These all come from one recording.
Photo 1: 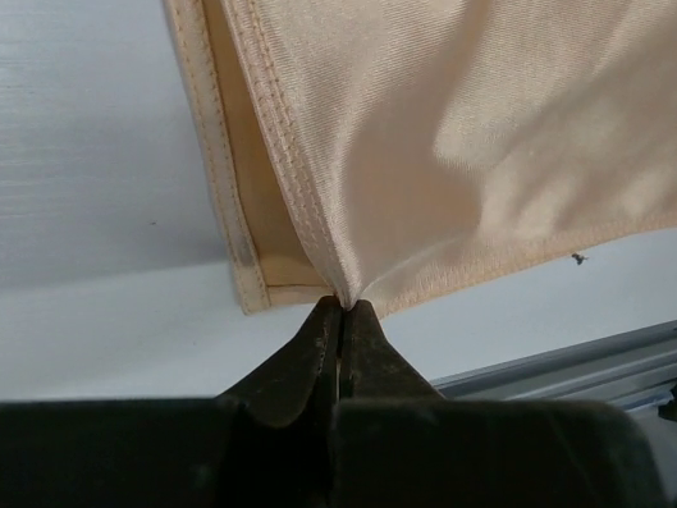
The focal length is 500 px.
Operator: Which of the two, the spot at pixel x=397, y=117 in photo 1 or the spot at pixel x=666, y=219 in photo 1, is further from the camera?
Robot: The spot at pixel x=666, y=219 in photo 1
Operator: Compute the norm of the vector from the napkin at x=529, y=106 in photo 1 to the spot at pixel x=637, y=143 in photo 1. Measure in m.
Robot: 0.058 m
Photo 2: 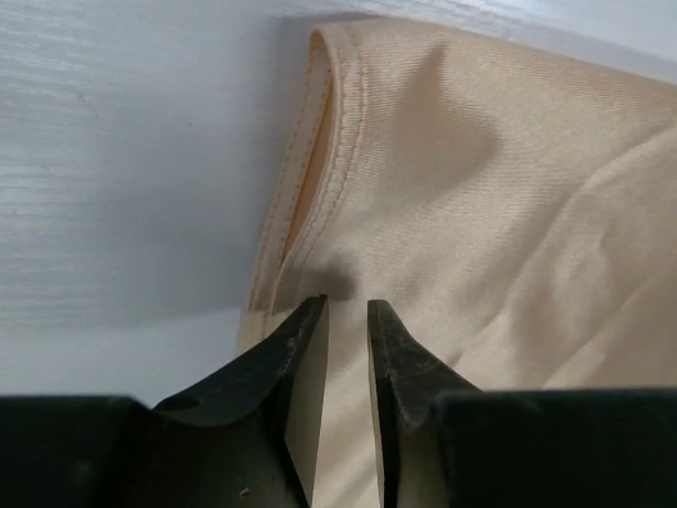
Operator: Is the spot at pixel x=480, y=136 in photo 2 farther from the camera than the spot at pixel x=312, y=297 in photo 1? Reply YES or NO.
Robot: NO
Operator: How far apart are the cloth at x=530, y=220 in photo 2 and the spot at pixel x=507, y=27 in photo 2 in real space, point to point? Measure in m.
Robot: 0.064 m
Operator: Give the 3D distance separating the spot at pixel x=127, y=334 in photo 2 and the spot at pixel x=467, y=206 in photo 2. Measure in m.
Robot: 0.108 m
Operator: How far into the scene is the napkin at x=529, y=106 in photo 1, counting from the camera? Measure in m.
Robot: 0.149 m
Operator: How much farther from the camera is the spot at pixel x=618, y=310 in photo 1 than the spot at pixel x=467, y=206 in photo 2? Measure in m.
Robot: 0.106 m
